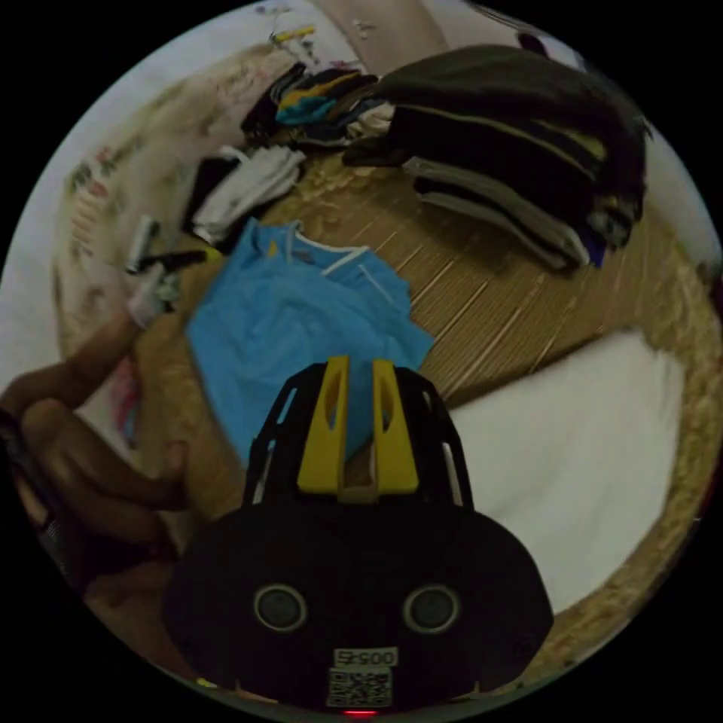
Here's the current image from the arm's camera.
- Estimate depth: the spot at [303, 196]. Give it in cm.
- Its depth is about 48.8 centimeters.
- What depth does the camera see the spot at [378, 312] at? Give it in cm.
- It's roughly 31.3 centimeters from the lens.
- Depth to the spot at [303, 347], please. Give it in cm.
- Looks like 34.5 centimeters.
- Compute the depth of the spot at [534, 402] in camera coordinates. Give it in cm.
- That's 16.3 centimeters.
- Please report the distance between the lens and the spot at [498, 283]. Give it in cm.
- Somewhere near 26.3 centimeters.
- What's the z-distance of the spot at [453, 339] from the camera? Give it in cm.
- About 27.6 centimeters.
